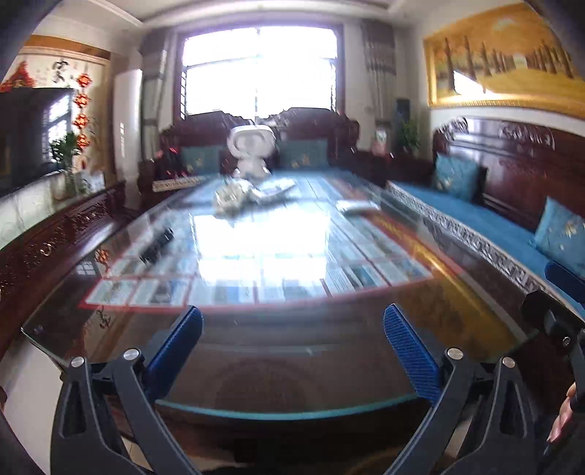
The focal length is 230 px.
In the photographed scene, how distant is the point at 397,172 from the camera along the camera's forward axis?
1664 millimetres

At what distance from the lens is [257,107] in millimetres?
2189

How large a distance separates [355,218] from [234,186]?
39.1 centimetres

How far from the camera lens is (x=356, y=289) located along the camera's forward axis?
323 millimetres

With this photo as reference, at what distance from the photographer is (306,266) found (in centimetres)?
38.3

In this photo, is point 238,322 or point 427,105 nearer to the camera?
point 238,322

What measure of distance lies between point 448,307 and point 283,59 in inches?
110.95

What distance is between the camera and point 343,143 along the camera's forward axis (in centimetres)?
218.9

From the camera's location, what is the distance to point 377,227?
1.823 ft

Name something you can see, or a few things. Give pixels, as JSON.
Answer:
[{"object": "crumpled clear wrapper", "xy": [234, 196]}, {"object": "long glass-topped wooden table", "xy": [278, 256]}]

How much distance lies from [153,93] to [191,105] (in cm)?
51.5

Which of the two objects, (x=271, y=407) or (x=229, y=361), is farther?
(x=229, y=361)

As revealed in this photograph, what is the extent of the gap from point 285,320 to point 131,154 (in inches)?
102.78

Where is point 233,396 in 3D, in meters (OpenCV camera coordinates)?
(-0.056, 0.142, 0.169)

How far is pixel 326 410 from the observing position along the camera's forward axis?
15.8cm

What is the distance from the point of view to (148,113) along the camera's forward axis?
185.0 centimetres

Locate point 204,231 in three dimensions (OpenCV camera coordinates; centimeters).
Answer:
(-21.9, -3.1, 52.1)

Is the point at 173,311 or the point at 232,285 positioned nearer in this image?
the point at 173,311
